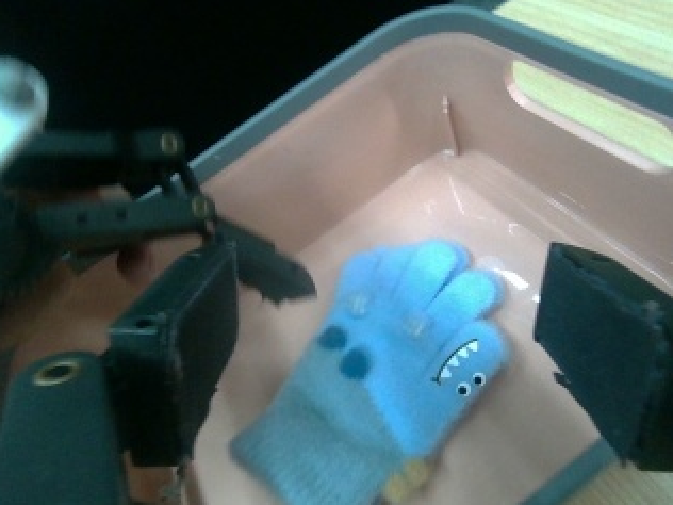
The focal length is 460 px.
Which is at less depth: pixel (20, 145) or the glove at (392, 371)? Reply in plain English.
Measured from the camera, the closer of pixel (20, 145) and the glove at (392, 371) is pixel (20, 145).
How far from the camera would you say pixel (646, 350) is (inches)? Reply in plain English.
Looking through the camera, pixel (646, 350) is about 2.6in away.
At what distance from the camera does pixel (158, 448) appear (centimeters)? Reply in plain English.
Pixel (158, 448) is at a depth of 7.2cm.
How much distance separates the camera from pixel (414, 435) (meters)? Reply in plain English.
Pixel (414, 435) sits 0.178m from the camera.
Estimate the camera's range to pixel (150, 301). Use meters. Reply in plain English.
The distance from the camera to pixel (150, 301) is 0.074m.
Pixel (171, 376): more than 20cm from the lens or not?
No
